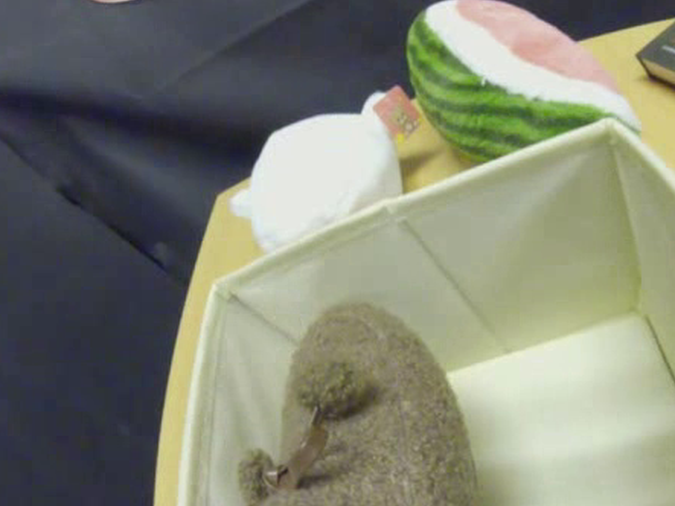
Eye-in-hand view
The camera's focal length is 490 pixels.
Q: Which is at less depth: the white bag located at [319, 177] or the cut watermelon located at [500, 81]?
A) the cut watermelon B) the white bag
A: A)
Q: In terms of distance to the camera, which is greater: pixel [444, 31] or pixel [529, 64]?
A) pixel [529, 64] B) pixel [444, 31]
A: B)
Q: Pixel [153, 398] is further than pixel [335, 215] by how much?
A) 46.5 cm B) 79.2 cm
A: A)
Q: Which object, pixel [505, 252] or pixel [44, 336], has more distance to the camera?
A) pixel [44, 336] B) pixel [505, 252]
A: A)
